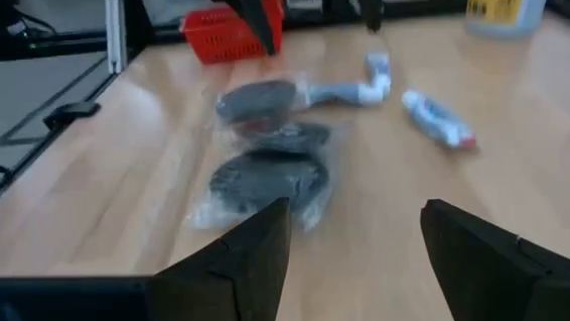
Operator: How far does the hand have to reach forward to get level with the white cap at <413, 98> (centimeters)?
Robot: 24.7
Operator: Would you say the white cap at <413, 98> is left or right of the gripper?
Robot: right
